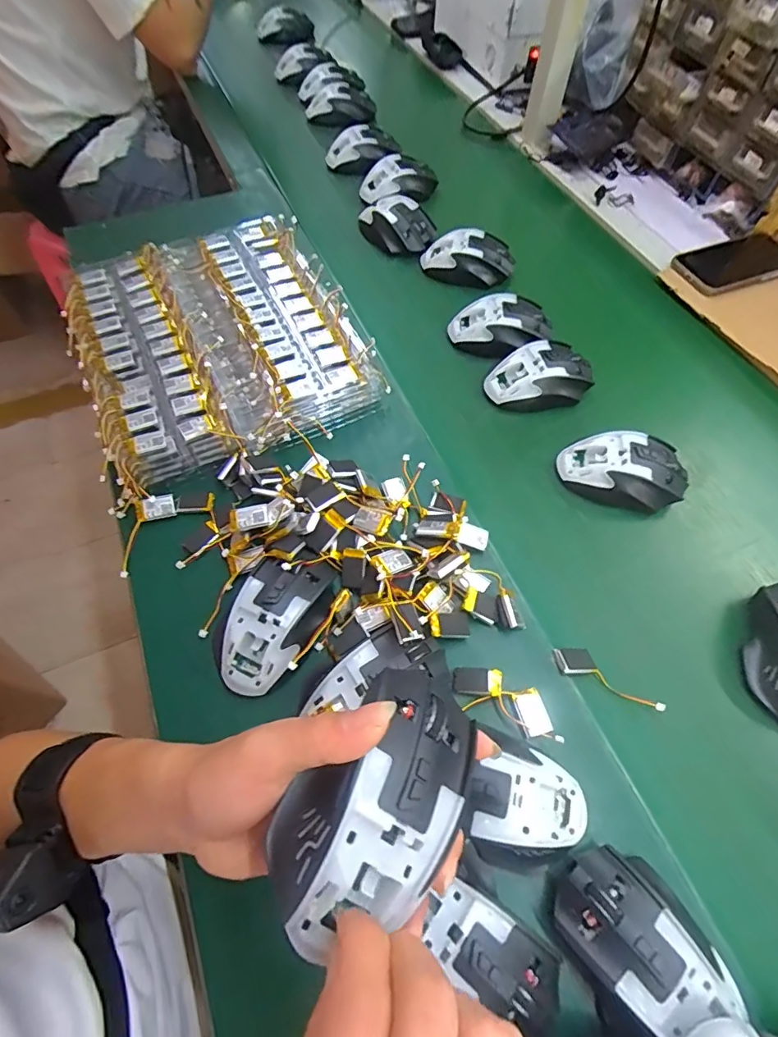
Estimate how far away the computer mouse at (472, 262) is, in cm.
61.3
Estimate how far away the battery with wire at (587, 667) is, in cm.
37.3
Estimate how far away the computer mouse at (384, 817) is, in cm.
20.8
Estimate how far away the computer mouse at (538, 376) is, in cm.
51.3
